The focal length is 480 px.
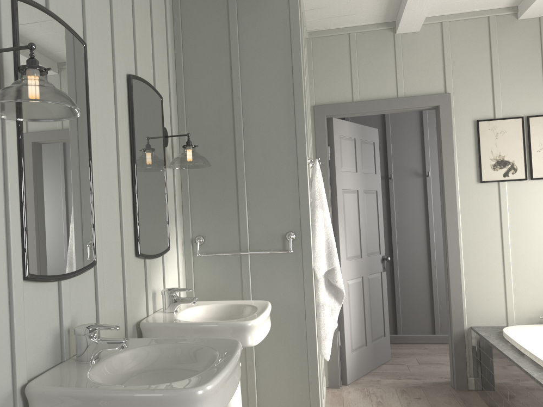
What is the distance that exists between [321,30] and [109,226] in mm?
2614

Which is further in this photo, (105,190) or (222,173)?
(222,173)

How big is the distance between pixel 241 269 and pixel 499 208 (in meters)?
2.04

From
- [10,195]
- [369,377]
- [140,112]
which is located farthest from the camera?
[369,377]

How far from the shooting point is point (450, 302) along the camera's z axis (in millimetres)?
3658

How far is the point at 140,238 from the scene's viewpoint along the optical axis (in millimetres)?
2158

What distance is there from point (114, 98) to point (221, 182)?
0.97m

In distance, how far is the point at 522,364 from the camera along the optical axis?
2.72 meters

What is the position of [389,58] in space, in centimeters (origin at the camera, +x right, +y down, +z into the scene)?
(90, -110, 376)

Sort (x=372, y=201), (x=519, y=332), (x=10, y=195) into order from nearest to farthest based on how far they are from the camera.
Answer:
(x=10, y=195), (x=519, y=332), (x=372, y=201)

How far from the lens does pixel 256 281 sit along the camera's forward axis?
2810 mm

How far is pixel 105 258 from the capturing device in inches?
72.9

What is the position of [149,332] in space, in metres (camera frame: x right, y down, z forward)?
(-0.53, 0.56, 2.06)

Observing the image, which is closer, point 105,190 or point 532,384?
point 105,190

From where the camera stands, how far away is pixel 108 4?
202cm

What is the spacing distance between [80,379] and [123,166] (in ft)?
3.19

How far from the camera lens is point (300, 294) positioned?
278 centimetres

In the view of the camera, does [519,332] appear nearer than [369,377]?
Yes

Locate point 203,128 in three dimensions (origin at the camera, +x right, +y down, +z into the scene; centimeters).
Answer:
(-41, -45, 288)

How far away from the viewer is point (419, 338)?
16.1 ft

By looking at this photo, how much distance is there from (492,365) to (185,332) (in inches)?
85.6

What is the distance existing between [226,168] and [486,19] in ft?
7.63

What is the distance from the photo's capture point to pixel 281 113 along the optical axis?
9.25 feet
